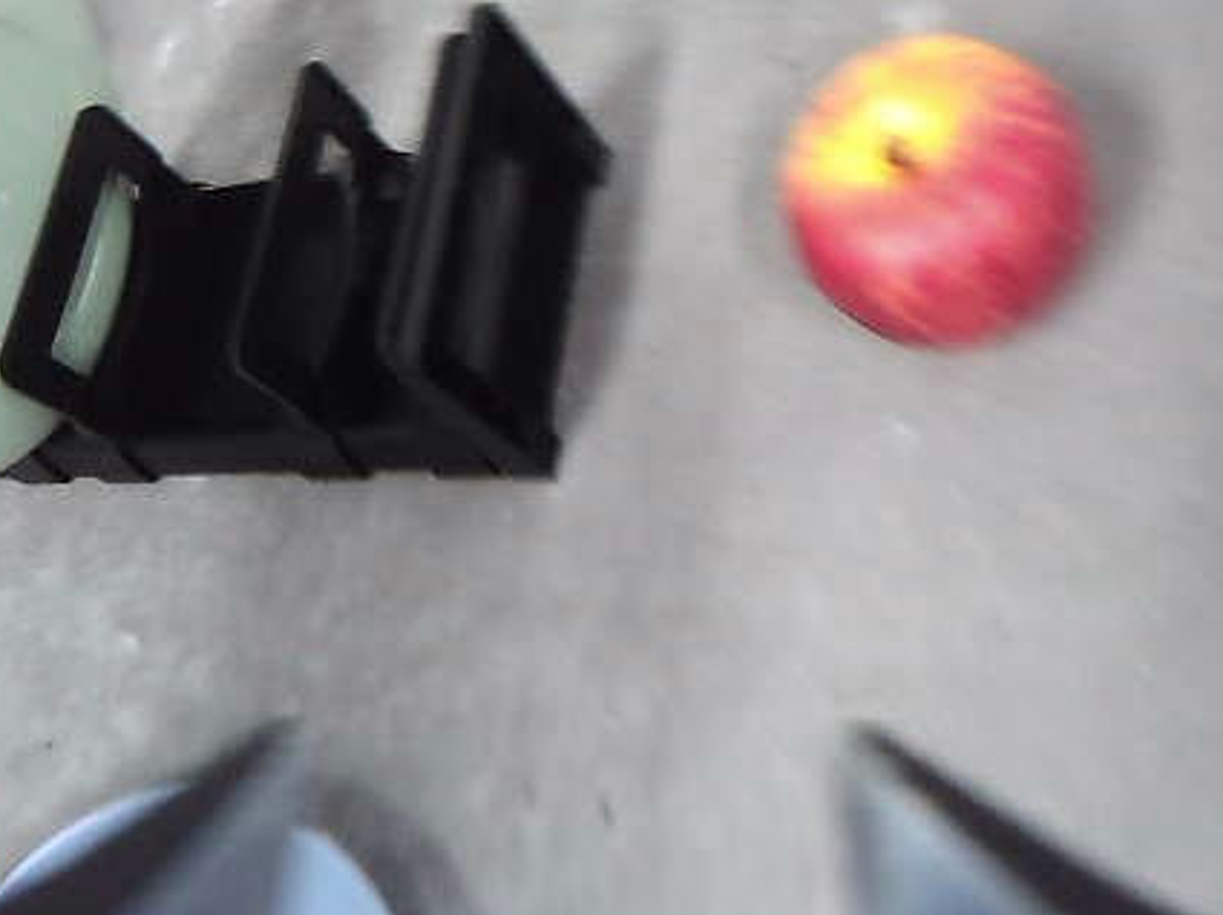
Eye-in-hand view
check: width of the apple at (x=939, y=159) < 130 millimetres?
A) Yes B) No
A)
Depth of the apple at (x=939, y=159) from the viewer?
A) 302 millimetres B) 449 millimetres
A)
